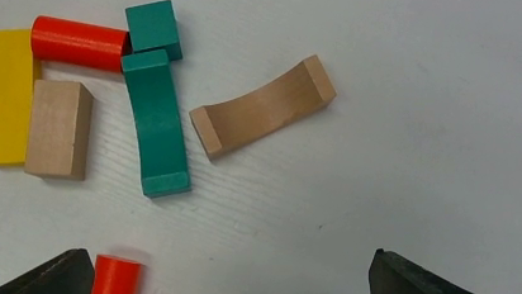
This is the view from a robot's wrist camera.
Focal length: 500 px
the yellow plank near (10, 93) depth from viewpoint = 0.270 meters
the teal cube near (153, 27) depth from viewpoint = 0.262 meters
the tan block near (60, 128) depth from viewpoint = 0.257 meters
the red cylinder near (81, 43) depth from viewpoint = 0.263 meters
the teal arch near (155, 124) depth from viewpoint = 0.274 meters
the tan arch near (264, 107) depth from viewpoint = 0.276 meters
